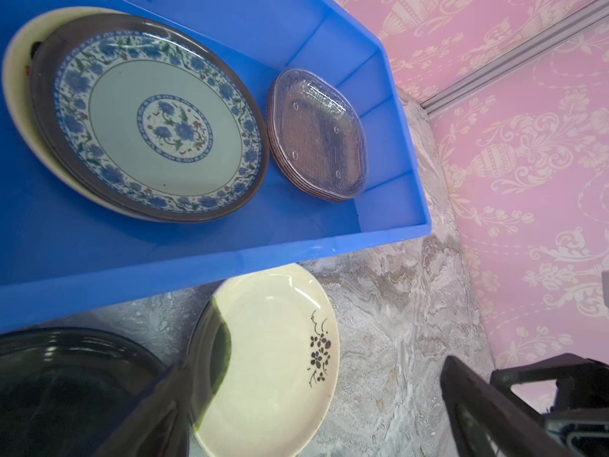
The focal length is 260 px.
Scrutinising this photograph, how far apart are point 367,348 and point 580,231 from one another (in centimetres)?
57.1

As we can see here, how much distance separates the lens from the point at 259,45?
28.5 centimetres

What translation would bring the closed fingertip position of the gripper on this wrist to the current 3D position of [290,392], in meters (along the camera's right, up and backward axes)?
(-0.017, -0.093, -0.144)

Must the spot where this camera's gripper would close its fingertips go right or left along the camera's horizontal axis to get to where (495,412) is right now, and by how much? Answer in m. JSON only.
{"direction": "right", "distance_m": 0.046}

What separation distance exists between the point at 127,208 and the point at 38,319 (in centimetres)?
9.2

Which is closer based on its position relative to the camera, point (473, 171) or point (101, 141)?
point (101, 141)

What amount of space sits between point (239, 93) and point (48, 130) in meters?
0.141

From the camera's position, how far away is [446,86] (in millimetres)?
678

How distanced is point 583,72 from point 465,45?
0.824ft

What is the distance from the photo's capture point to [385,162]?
1.084ft

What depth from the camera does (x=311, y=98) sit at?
1.025 feet

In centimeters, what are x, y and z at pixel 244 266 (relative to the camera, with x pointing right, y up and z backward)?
(-3.0, -1.8, -13.3)

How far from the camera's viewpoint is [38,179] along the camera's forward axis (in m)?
0.163

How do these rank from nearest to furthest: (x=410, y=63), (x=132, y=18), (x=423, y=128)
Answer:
(x=132, y=18)
(x=410, y=63)
(x=423, y=128)

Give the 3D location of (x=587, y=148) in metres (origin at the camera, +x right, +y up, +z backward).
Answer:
(0.604, 0.160, -0.511)

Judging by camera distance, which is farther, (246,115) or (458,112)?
(458,112)

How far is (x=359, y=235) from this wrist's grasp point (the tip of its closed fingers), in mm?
121

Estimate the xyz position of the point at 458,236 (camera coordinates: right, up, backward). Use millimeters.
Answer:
(395, -18, -636)

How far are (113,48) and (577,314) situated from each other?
2.828ft

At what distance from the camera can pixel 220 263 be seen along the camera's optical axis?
125 millimetres

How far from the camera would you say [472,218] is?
67.4 centimetres

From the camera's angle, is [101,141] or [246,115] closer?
[101,141]

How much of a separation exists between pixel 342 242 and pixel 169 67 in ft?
0.638

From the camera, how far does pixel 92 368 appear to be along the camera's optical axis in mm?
150

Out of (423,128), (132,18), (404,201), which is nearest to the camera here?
(132,18)

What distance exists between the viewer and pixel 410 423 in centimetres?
34.5

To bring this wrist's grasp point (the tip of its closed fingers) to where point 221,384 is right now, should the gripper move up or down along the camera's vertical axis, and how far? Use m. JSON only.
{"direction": "down", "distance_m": 0.064}
